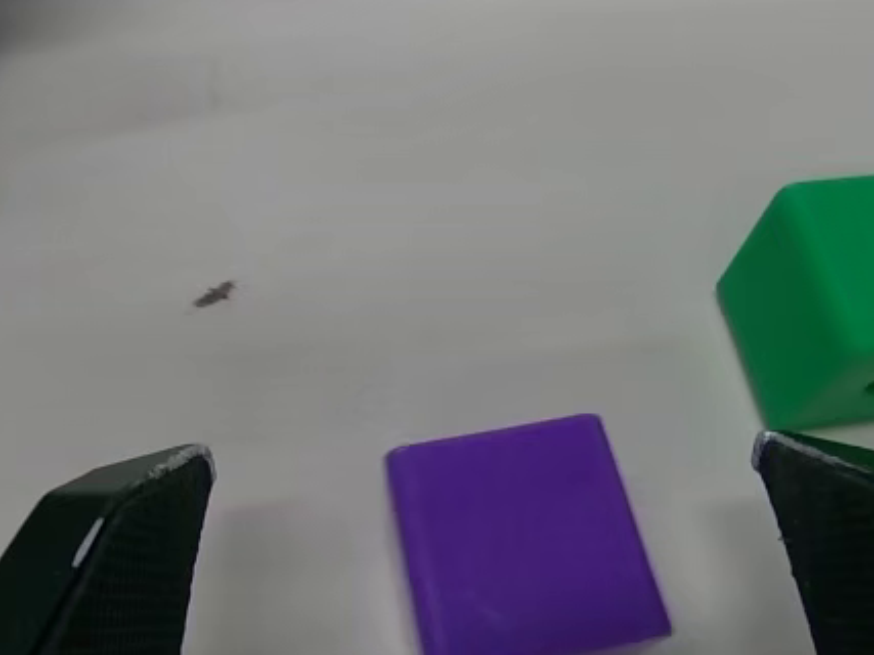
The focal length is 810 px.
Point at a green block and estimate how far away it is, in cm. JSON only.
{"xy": [870, 322], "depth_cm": 11.5}
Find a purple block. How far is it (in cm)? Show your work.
Pixel: (527, 555)
Endpoints: (405, 580), (640, 533)
Span in the image = √((640 − 405)² + (580 − 533)²) = 240 px
Physical span ≈ 3.0 cm
Distance = focal length × physical span ÷ span in the image = 810 × 3.0 ÷ 240 = 10.1 cm
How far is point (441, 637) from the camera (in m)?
0.095
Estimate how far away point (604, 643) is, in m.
0.095
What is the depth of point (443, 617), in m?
0.095
